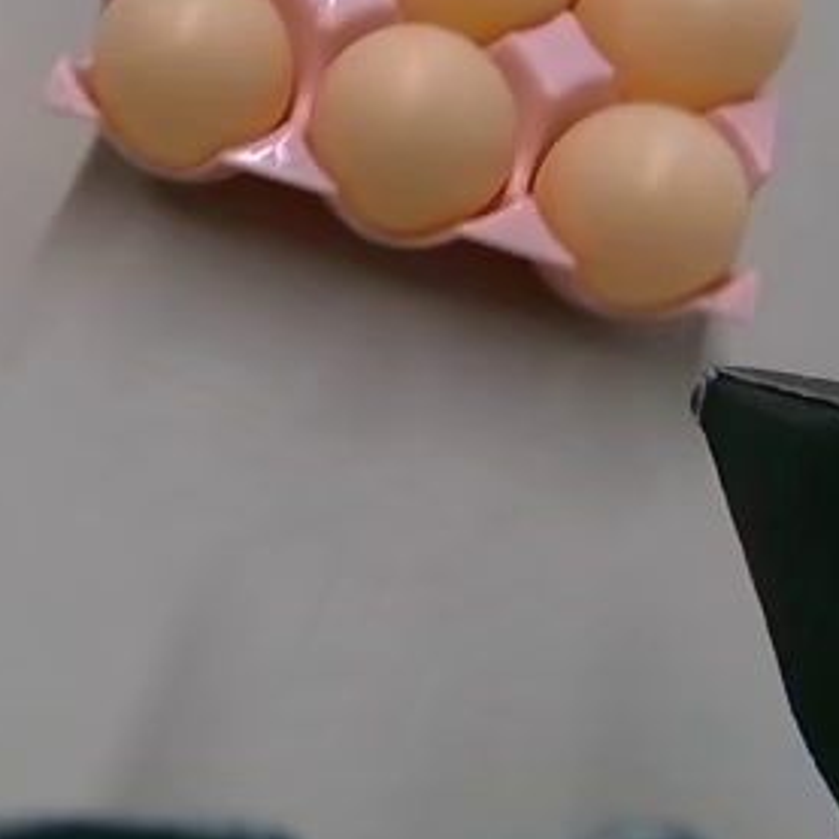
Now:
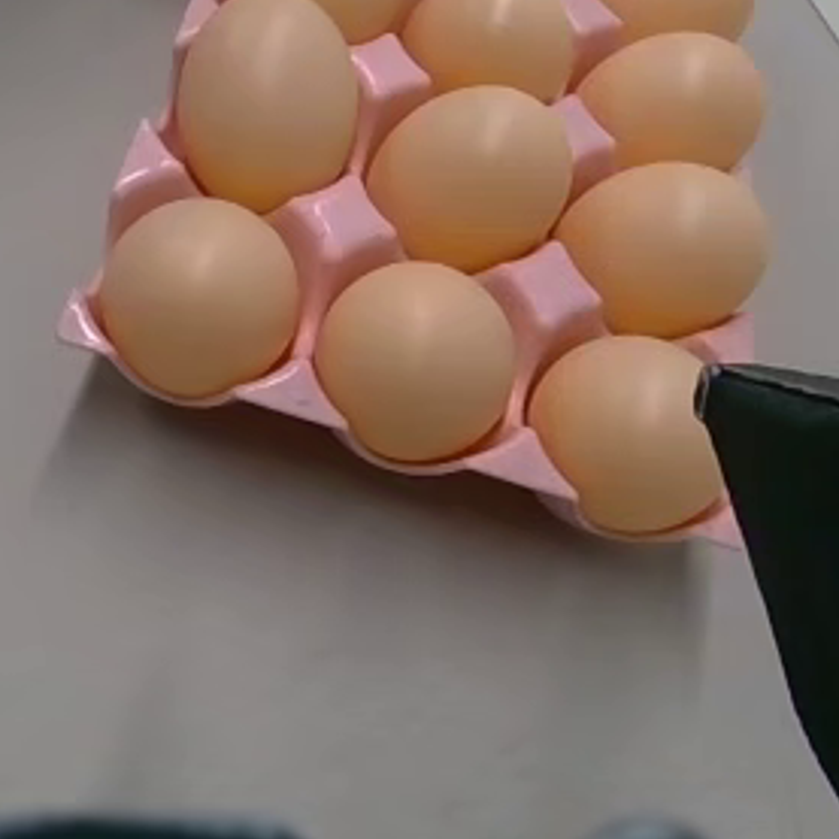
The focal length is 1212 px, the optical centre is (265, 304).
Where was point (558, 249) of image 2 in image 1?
[571, 20]
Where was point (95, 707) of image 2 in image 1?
[82, 468]
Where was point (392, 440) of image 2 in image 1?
[383, 209]
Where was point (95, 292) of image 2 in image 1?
[88, 63]
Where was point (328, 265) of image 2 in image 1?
[325, 33]
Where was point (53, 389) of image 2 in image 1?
[58, 160]
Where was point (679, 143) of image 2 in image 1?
out of view
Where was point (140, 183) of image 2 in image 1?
out of view
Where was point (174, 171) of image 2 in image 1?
out of view
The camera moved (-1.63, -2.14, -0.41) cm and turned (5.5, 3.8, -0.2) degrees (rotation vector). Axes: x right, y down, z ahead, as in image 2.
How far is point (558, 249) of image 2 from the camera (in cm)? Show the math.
Match in image 1: (571, 20)
Lens distortion: small
With the camera's turn undone = (571, 20) rotated by (-5.5, -3.8, 0.2) degrees = (483, 144)
Parallax in y = 144 − 249 = -105 px
Pixels from centre = 144 − 304 = -160 px
Depth = (focal length × move down − pixels from centre × move ahead) / parallax = (1212 × (-2.14) − (-160) × (-0.41)) / (-105) = (-2593.68 − 65.6) / (-105) = -2659.28 / (-105) = 25.3 cm
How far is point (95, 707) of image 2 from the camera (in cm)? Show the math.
Match in image 1: (82, 468)
Lens distortion: small
With the camera's turn undone = (82, 468) rotated by (-5.5, -3.8, 0.2) degrees = (-6, 590)
Parallax in y = 590 − 707 = -117 px
Pixels from centre = 590 − 304 = 286 px
Depth = (focal length × move down − pixels from centre × move ahead) / parallax = (1212 × (-2.14) − 286 × (-0.41)) / (-117) = (-2593.68 − (-117.26)) / (-117) = -2476.42 / (-117) = 21.2 cm
